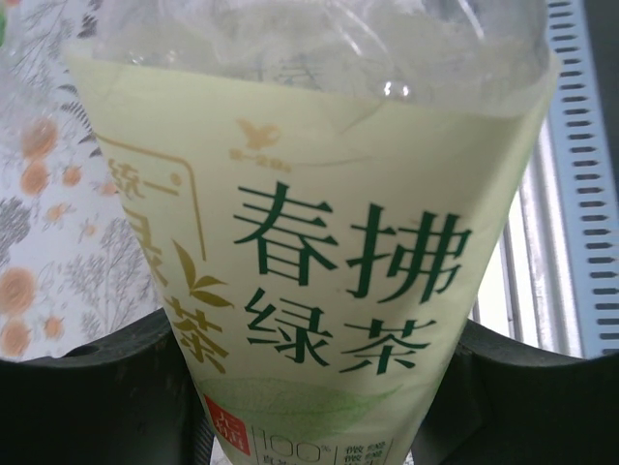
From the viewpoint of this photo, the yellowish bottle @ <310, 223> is 49 mm away.
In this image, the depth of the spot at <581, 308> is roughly 281 mm.
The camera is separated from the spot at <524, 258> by 292 mm.
